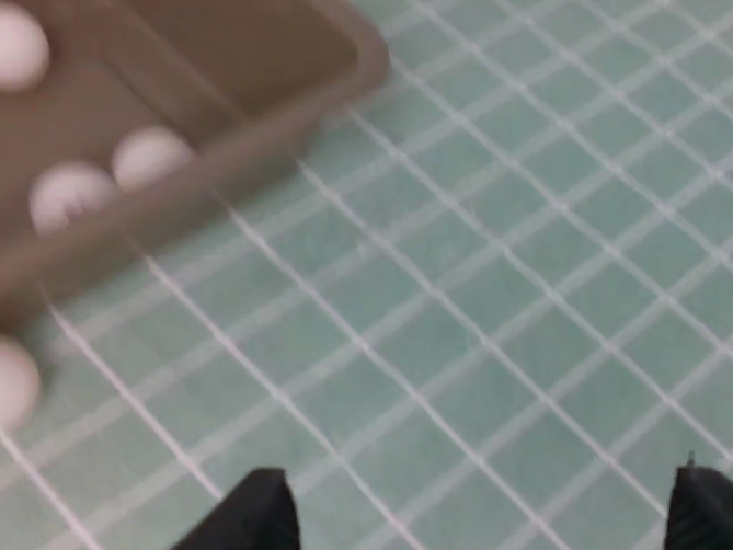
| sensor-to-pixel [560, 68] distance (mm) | 603 |
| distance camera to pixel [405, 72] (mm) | 578 |
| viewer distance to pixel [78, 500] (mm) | 394 |
